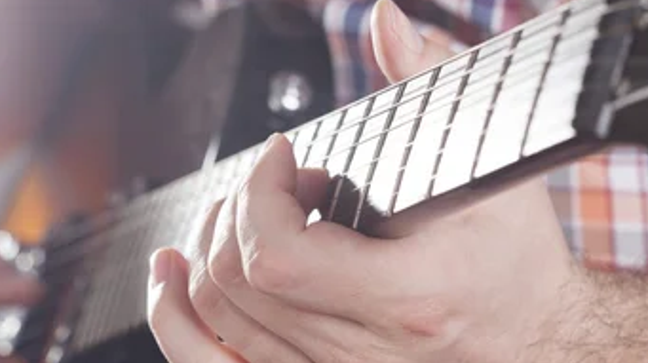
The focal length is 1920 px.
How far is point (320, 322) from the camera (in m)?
1.201
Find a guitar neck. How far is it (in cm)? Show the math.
Location: (381, 151)
Edge pixels: (92, 280), (593, 56)
Apparent size = sqrt((593 - 92)**2 + (280 - 56)**2) = 549 px
True size ~ 33.0 cm
Distance = focal length * true size / apparent size = 1920 * 33.0 / 549 = 115.4 cm
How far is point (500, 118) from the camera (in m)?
1.103
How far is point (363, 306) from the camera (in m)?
1.171
